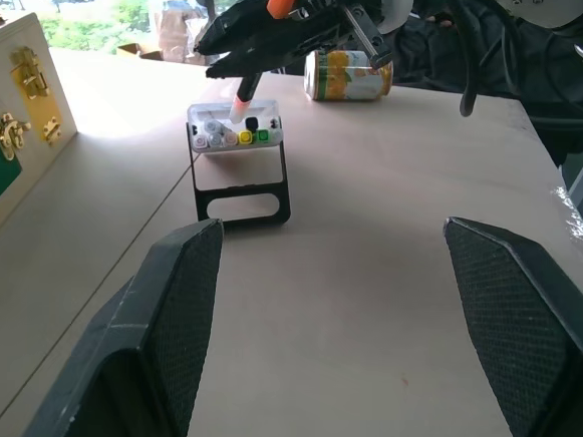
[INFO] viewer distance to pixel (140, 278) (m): 0.07
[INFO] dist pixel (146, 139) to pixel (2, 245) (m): 0.18
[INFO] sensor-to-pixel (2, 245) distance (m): 0.31
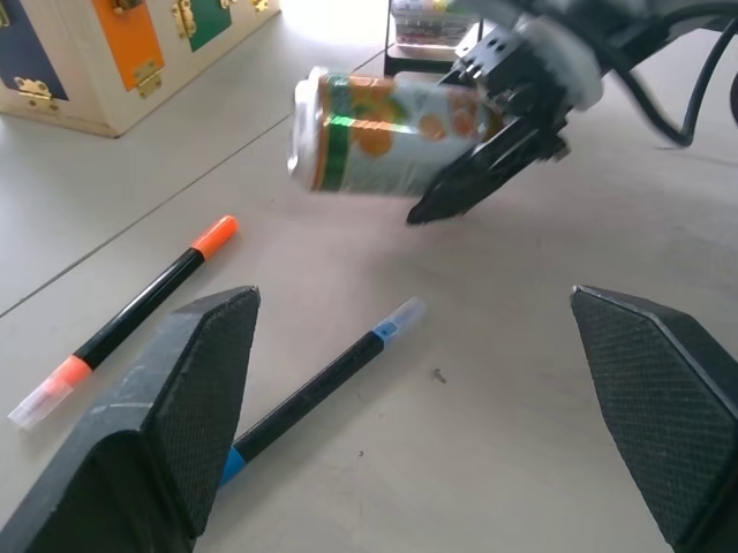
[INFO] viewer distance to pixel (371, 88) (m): 0.22
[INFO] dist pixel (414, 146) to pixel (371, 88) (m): 0.04
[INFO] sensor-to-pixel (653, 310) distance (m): 0.08
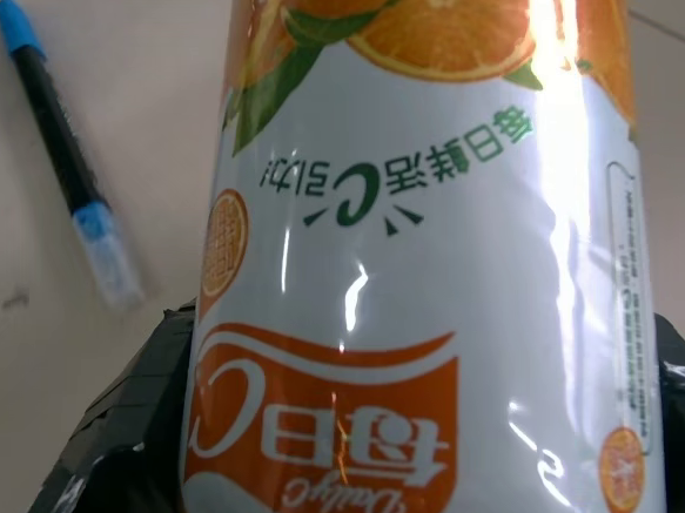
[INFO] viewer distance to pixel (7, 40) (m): 0.17
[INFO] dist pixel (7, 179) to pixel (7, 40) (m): 0.06
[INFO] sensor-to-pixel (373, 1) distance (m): 0.06
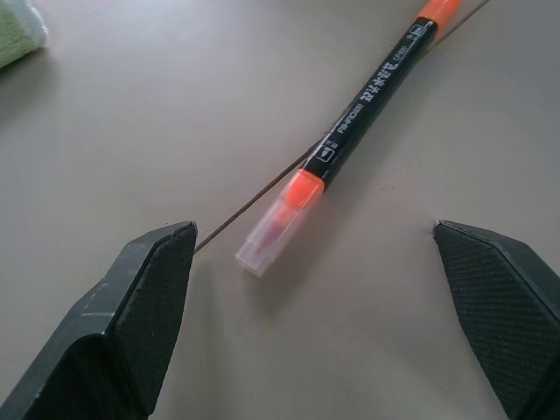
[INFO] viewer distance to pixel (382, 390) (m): 0.09
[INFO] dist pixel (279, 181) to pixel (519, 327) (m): 0.08
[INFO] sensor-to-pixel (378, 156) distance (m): 0.12
